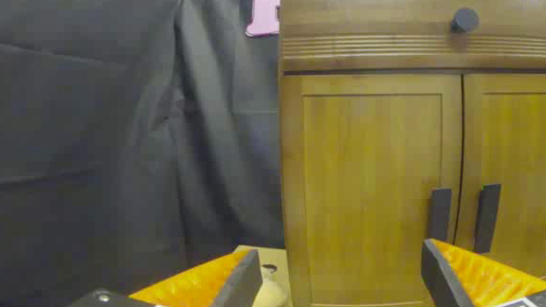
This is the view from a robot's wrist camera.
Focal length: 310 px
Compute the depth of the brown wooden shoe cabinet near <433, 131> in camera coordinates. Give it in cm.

41.3 cm, roughly.

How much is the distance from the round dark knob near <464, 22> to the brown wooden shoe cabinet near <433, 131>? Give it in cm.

20.9 cm

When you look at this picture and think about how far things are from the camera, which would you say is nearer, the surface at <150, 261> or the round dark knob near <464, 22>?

The round dark knob near <464, 22> is the nearer one.

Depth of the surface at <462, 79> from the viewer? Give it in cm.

38.9 cm, roughly.

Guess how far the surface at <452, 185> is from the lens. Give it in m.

0.419 m from the camera.

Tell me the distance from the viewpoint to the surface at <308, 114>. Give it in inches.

Close to 17.8 in.

